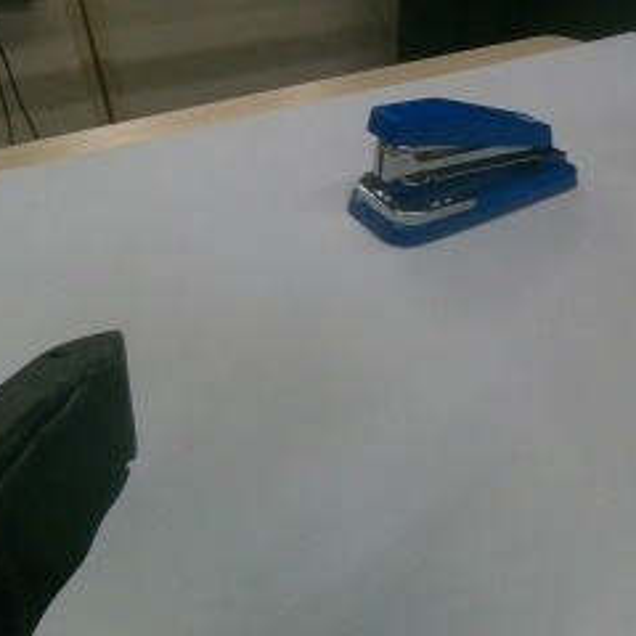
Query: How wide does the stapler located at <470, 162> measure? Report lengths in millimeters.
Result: 67 mm.
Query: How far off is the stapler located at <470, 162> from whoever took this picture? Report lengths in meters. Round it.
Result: 0.31 m.
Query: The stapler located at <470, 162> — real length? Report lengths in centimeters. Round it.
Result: 11 cm.
